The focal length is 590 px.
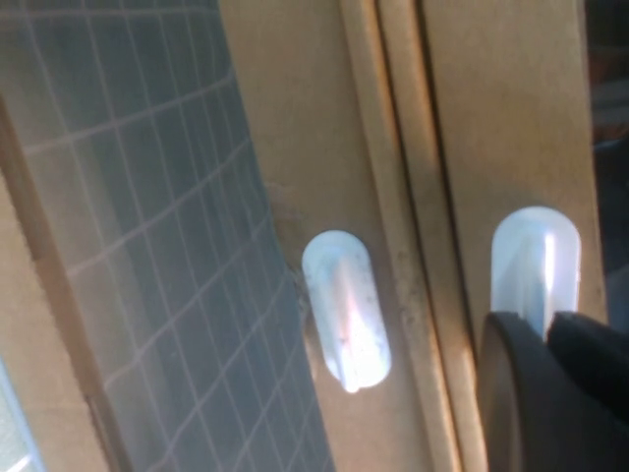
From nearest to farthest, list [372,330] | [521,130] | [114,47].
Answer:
1. [521,130]
2. [372,330]
3. [114,47]

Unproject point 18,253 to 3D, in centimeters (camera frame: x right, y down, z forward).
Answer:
(-8.0, 0.3, 16.6)

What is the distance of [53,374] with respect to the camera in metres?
0.177

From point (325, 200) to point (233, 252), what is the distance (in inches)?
10.08

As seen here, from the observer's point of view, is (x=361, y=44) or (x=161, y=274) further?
(x=161, y=274)

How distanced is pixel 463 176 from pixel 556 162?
0.057 feet

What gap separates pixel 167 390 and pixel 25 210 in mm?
146

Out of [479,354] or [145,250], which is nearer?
[479,354]

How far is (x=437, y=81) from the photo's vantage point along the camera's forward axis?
4.59 inches

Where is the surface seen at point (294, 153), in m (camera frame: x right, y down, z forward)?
(-0.003, -0.020, 0.132)

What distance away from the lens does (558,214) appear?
0.380ft

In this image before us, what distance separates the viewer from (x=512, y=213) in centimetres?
12.0

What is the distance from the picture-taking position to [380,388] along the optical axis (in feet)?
0.472

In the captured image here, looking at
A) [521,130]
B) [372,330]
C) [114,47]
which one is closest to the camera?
[521,130]

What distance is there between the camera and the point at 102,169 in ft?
0.843

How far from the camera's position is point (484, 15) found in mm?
110

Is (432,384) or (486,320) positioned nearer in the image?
(486,320)

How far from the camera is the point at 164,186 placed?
307 mm

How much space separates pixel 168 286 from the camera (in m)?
0.301

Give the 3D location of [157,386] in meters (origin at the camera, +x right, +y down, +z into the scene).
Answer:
(-0.070, 0.067, 0.279)

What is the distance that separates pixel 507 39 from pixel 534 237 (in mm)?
37

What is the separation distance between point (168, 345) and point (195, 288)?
4.4 centimetres

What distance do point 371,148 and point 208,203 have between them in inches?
9.48
